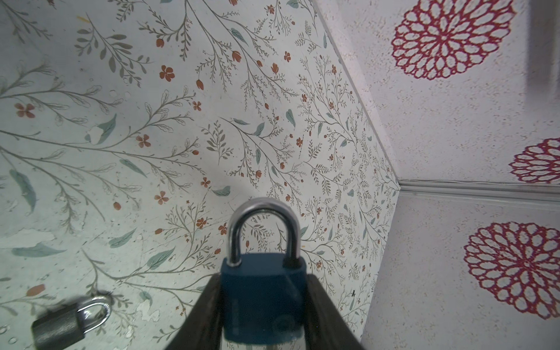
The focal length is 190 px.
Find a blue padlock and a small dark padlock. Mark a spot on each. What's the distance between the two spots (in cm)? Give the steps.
Blue padlock: pixel (263, 280), depth ≈ 8.0 cm
Small dark padlock: pixel (61, 328), depth ≈ 17.1 cm
Difference across the image ≈ 19.7 cm
Depth difference = 17.1 - 8.0 = 9.1 cm
Distance = √(difference across the image² + depth difference²) = √(19.7² + 9.1²) = 21.7 cm
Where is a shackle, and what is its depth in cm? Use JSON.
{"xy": [263, 204], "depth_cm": 8.2}
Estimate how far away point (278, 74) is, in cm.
33.6
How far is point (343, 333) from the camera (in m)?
0.061
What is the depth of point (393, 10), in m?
0.385
